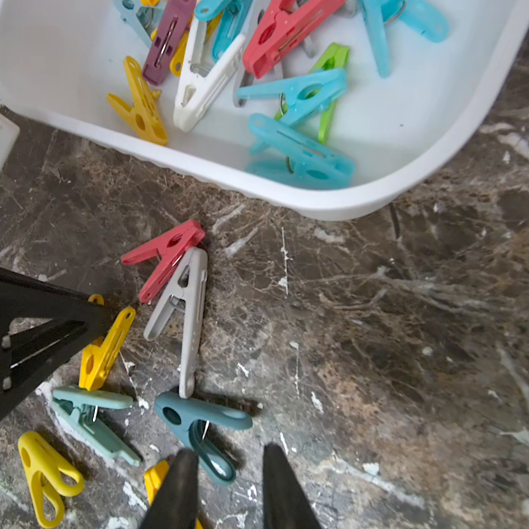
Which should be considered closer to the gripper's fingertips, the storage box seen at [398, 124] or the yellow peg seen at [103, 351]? the yellow peg
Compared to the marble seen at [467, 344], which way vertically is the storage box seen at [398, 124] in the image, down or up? up
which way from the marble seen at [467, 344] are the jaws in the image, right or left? left
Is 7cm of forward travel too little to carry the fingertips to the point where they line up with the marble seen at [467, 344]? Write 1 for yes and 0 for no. 0
